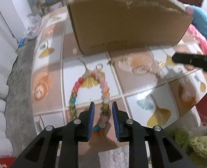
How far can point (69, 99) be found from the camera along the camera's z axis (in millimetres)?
148

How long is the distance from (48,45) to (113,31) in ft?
0.574

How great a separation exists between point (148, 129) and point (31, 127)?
871mm

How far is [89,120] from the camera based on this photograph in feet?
0.274

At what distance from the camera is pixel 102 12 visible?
11.4 centimetres

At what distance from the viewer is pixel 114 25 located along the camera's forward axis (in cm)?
14.1

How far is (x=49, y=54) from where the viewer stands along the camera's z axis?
0.624 ft

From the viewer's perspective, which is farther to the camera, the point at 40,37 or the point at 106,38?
the point at 40,37

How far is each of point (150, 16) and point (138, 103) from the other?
16.7 cm

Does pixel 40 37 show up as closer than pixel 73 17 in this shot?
No

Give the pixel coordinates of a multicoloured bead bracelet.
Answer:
(75,91)

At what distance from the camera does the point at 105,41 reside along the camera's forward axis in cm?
17.4

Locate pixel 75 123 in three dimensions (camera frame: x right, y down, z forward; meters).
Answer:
(-0.026, 0.036, 0.077)

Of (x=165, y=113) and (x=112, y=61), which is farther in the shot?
(x=112, y=61)

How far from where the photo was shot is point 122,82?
0.159m

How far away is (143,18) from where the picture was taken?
0.132m

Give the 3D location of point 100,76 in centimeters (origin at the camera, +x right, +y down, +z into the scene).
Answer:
(-0.5, -1.4, 16.4)

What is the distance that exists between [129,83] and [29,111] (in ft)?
2.770

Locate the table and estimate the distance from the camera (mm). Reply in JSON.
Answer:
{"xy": [140, 94], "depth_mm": 150}
